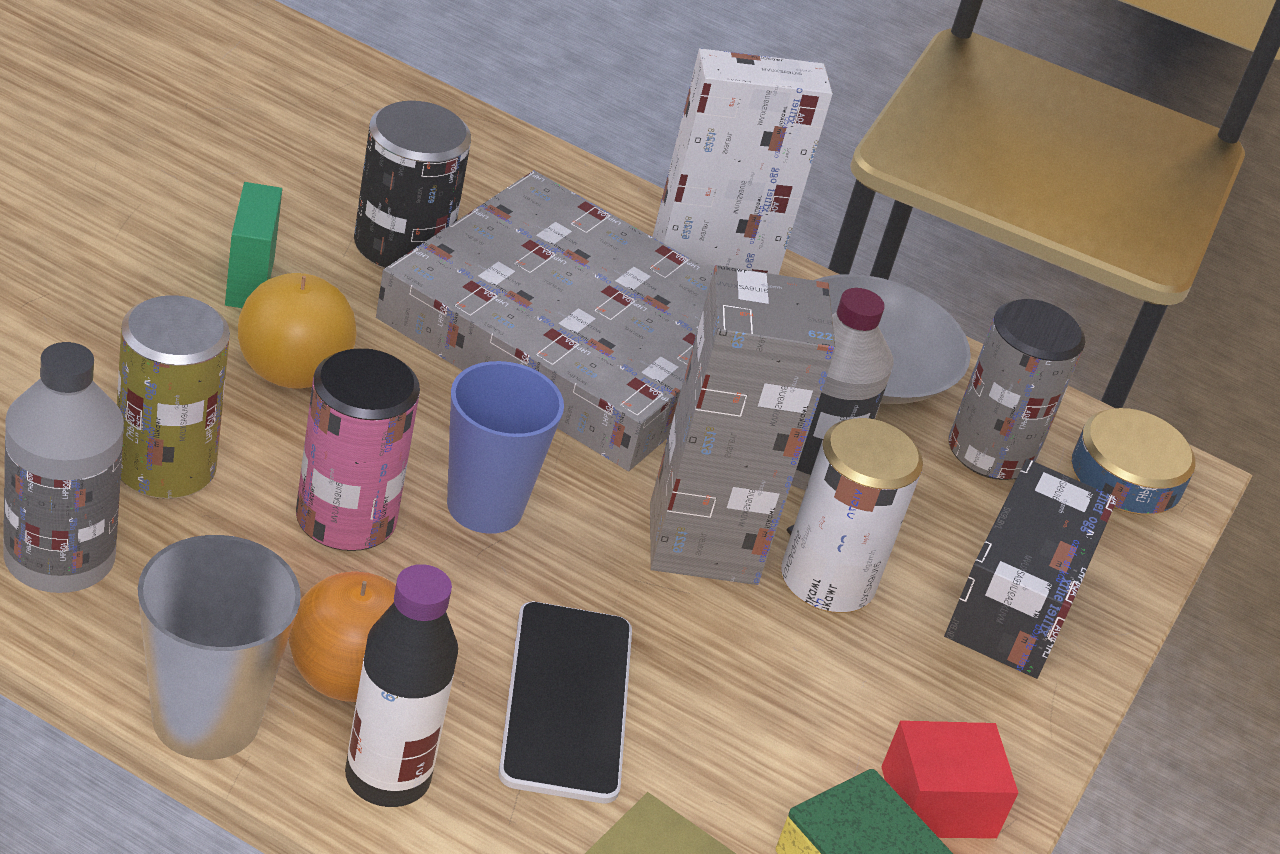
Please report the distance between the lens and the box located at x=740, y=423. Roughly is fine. 5 ft.
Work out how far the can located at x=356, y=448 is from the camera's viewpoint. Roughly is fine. 5 ft.
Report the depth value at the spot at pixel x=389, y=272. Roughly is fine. 5 ft.
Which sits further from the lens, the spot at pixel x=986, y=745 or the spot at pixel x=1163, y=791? The spot at pixel x=1163, y=791.
